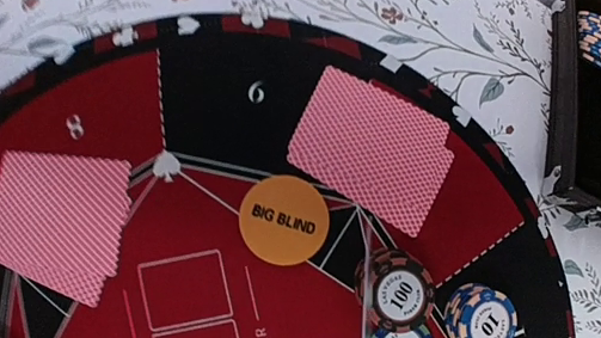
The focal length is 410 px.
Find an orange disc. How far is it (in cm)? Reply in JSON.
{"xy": [282, 210], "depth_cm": 21.4}
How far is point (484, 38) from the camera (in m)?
0.283
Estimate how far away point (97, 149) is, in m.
0.194
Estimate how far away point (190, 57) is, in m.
0.216
